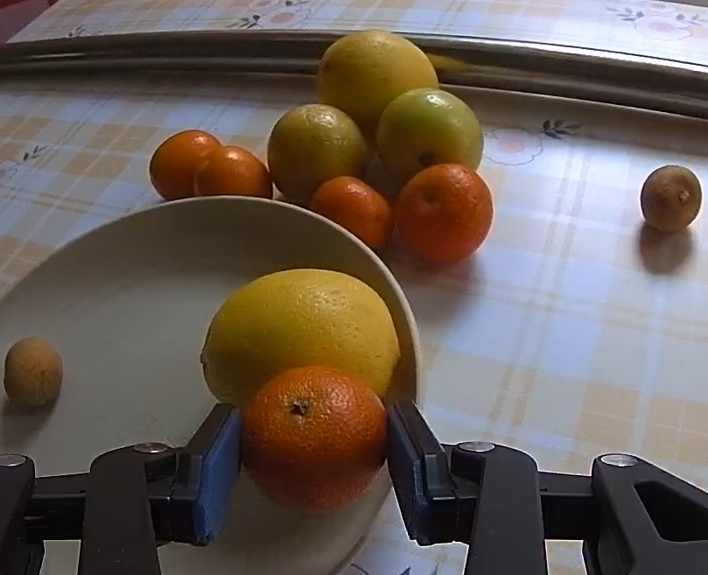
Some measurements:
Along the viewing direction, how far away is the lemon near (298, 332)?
19.0 centimetres
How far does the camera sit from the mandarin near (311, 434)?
13.1 centimetres
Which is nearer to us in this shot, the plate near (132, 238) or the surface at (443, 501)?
the surface at (443, 501)
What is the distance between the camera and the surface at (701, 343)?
22.0 centimetres
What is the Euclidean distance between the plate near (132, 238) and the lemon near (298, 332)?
13.0 centimetres
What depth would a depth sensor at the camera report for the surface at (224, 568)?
19.1 centimetres
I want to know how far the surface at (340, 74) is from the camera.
29.6 centimetres
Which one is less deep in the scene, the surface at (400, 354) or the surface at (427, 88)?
the surface at (400, 354)
